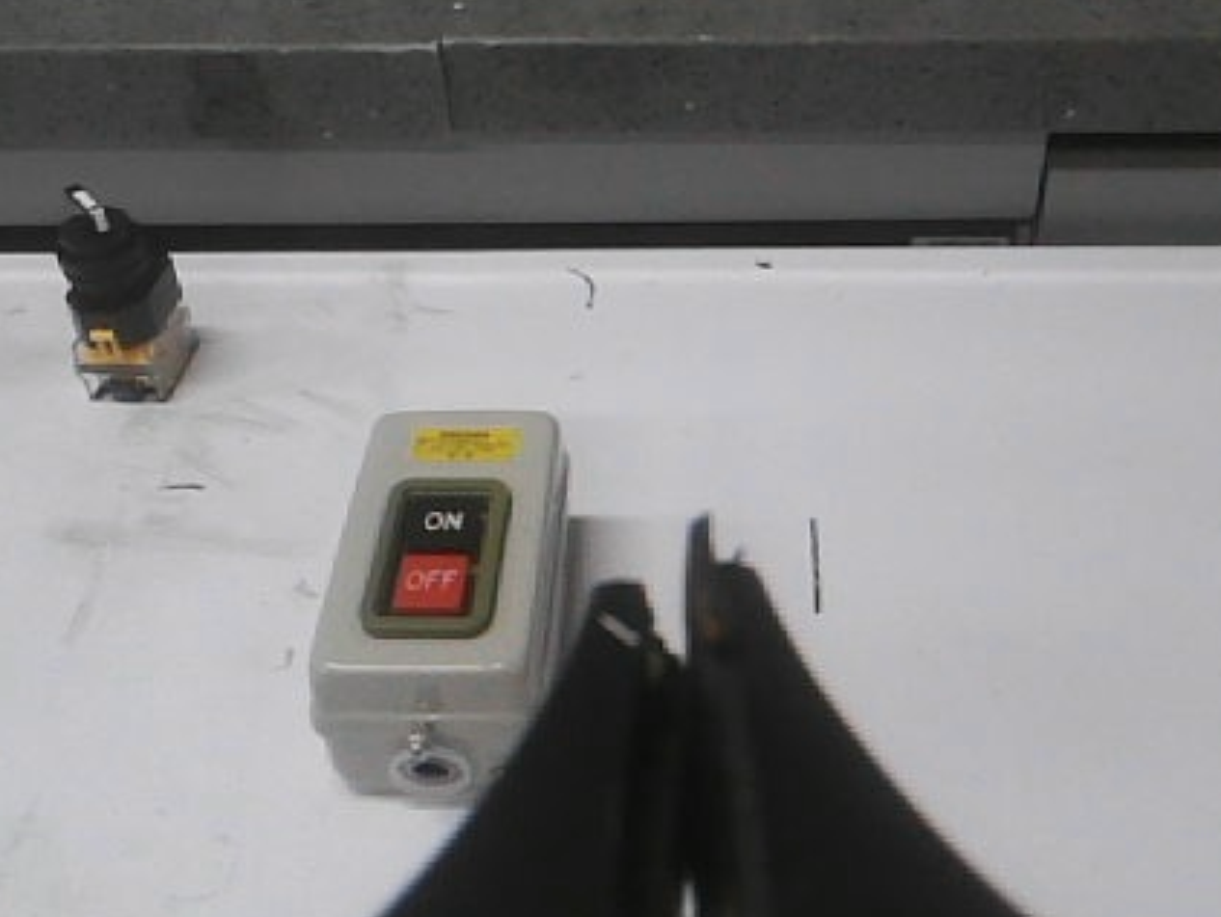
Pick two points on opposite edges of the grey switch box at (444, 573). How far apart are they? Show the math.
Real size ≈ 10.5 cm
Opposite edges: (416, 795), (466, 411)
Size in the image = √((466 − 416)² + (795 − 411)²) = 387 px
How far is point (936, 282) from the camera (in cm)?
53.9
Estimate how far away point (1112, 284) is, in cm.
53.3
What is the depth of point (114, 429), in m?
0.489
